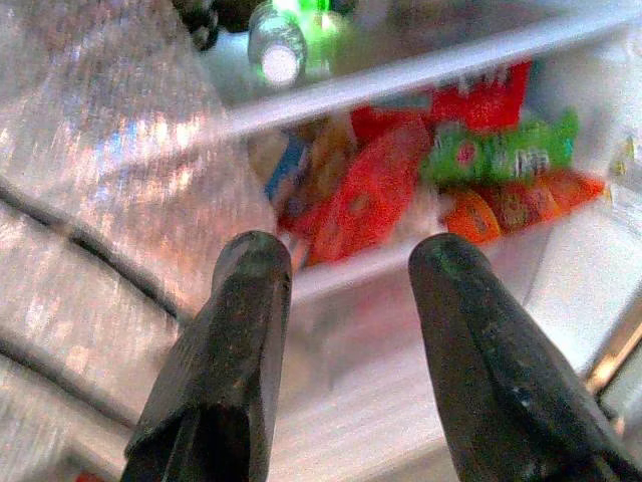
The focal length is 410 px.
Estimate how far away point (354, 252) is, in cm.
50.9
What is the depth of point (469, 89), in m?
0.460
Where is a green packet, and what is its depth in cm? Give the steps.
Pixel: (496, 156)
Edge pixels: (420, 164), (573, 143)
Apparent size = √((573 - 420)² + (164 - 143)²) = 154 px
Physical size ≈ 18.4 cm
Distance from the camera = focal length × physical size / apparent size = 410 × 18.4 / 154 = 49.0 cm
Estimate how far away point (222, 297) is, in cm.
7.2
